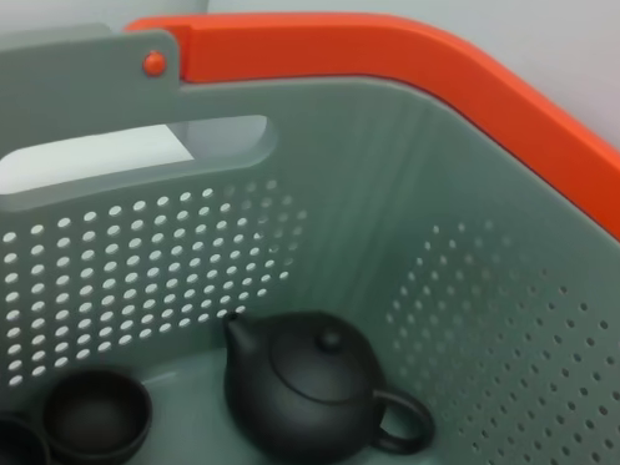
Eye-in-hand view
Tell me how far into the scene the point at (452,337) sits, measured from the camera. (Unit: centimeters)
35.7 centimeters

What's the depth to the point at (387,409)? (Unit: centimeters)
39.0 centimeters

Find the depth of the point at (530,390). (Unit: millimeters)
329 millimeters

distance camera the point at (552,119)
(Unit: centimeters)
28.8 centimeters

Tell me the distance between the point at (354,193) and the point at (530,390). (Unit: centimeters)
11.9 centimeters

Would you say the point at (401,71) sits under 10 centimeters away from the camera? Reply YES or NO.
NO

